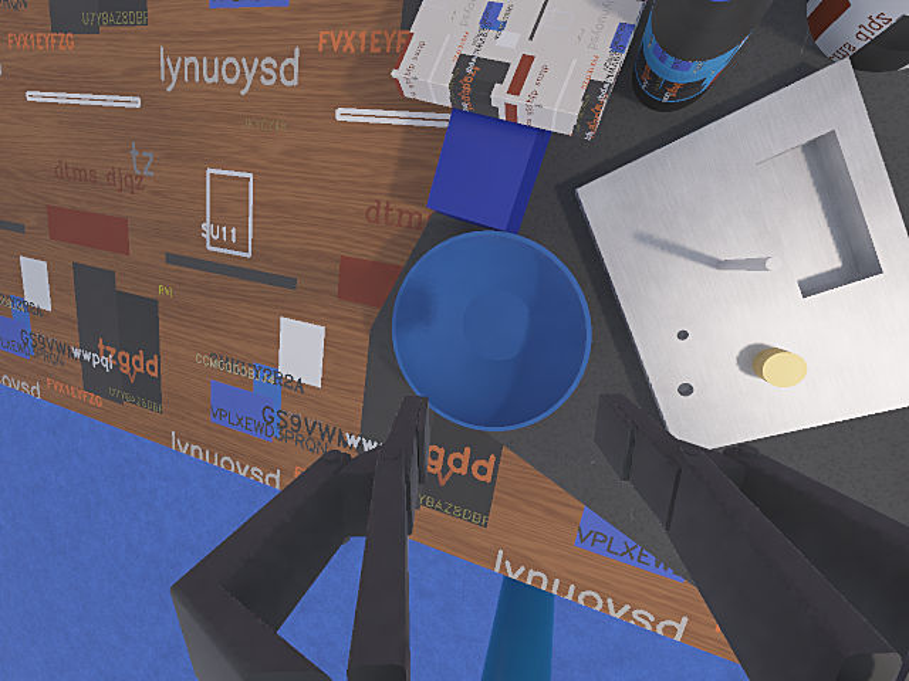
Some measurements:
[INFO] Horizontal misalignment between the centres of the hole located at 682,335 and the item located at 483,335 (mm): 123
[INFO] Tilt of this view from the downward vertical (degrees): 20
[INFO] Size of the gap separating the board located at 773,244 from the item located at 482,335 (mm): 28
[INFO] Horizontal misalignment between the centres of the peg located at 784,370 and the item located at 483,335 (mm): 174
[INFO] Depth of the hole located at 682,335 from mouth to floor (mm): 9
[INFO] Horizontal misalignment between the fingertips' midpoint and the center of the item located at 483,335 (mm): 37
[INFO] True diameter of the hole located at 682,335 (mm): 7
